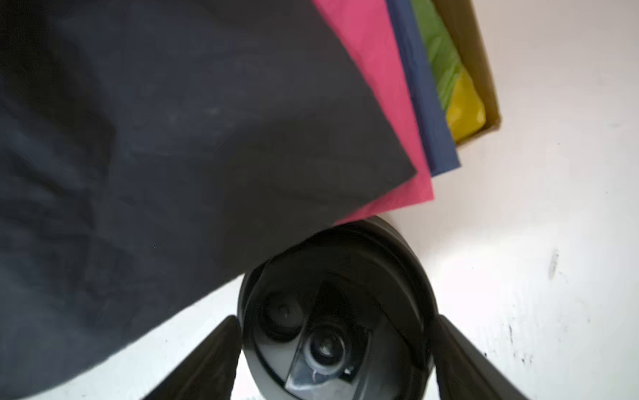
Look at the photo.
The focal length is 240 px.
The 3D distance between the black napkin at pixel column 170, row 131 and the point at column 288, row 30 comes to 0.041 meters.
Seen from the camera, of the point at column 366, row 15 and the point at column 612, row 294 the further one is the point at column 612, row 294.
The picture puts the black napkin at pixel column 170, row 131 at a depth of 0.067 meters.
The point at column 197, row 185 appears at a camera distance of 0.070 meters.
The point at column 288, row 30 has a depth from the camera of 0.066 meters.
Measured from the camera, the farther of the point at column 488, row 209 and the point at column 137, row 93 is the point at column 488, row 209.
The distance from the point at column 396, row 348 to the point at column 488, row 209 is 0.086 meters.
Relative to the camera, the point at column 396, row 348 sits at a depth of 0.092 meters.
